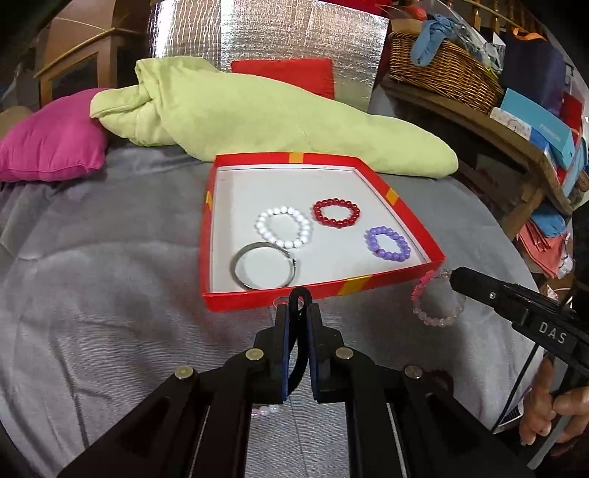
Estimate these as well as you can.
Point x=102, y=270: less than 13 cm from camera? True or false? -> False.
